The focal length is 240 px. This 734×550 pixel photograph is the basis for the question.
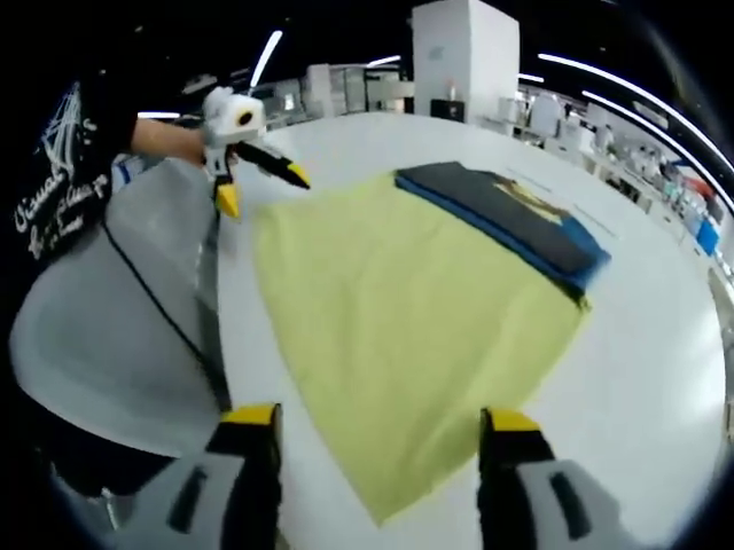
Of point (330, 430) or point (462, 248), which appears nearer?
point (330, 430)

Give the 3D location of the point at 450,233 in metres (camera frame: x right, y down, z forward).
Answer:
(0.074, -0.062, 0.233)

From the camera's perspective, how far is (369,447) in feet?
0.376

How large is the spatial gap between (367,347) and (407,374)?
0.106ft

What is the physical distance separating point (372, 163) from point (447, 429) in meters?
0.451

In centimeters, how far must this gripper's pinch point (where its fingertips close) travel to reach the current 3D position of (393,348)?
3.2

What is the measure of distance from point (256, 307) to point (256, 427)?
5.39 inches

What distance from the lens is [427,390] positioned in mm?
132

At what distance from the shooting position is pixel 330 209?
0.291 m

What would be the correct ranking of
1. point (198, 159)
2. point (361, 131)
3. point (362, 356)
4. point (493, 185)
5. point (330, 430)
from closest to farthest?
point (330, 430), point (362, 356), point (198, 159), point (493, 185), point (361, 131)

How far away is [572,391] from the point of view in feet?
0.370

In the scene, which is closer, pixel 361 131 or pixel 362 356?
pixel 362 356

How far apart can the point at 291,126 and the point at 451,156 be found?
1237mm

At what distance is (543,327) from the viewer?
0.148 metres

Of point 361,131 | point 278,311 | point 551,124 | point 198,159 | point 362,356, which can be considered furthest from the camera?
point 551,124

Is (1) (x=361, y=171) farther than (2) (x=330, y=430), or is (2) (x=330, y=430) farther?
(1) (x=361, y=171)

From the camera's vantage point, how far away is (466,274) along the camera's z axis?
0.622 feet

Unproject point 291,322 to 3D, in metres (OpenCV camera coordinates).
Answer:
(-0.066, 0.022, 0.179)

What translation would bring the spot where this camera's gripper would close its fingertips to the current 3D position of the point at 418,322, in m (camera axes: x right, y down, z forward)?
(0.017, -0.035, 0.037)

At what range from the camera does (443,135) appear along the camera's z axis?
2.187 ft

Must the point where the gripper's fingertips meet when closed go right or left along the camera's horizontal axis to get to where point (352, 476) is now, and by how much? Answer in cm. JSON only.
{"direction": "left", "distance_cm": 2.5}

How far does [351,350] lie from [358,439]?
0.059 m

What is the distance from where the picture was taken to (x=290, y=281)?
0.687 ft

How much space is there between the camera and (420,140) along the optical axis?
1.957 feet

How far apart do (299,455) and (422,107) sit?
11.756ft

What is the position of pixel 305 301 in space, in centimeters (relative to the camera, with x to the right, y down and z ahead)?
(-5.8, 0.7, 19.1)

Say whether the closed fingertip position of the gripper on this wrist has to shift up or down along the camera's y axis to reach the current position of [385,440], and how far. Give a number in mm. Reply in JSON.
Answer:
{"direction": "down", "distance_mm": 26}
